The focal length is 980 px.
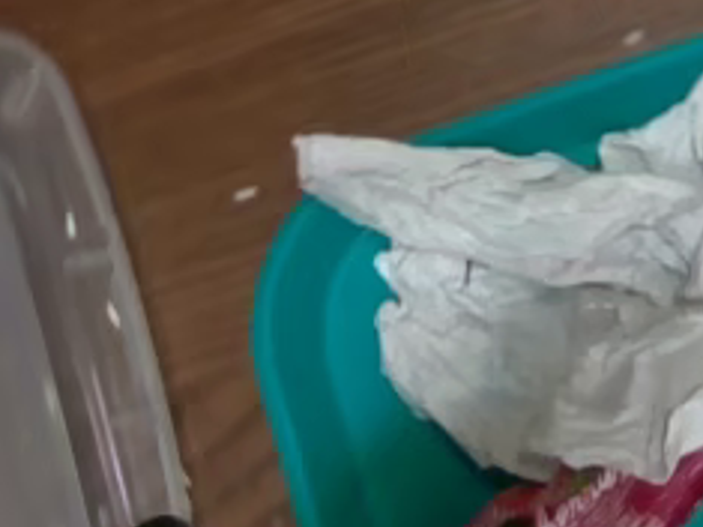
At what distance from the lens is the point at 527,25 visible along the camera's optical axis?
0.919ft

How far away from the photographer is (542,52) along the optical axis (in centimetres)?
27.8

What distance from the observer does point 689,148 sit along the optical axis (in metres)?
0.25

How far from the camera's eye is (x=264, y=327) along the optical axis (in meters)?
0.27

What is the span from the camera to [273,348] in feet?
0.89

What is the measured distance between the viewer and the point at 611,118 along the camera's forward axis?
0.855 ft

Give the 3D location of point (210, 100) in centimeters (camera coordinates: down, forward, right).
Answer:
(-4.9, 30.5, -4.0)

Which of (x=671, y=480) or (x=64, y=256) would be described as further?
(x=64, y=256)

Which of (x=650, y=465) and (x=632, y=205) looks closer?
(x=650, y=465)

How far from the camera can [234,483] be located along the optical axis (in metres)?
0.29

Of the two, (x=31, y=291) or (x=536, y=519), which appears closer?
(x=536, y=519)

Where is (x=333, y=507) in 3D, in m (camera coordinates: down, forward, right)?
(0.064, 0.266, -0.003)

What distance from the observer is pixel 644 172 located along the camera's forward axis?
246 millimetres

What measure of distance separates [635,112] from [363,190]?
7.7 cm

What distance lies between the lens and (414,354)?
0.859 ft

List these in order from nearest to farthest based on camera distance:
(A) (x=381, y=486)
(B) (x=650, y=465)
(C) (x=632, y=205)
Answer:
(B) (x=650, y=465), (C) (x=632, y=205), (A) (x=381, y=486)

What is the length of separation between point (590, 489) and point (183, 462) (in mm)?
125

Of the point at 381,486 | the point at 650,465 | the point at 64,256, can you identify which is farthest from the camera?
the point at 64,256

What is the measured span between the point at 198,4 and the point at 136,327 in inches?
3.87

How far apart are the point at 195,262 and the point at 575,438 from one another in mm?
131

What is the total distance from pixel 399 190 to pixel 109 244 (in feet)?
0.31

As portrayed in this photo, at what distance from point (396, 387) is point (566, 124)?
0.279 feet

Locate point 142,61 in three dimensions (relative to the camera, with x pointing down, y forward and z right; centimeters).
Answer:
(-6.1, 31.4, -6.1)
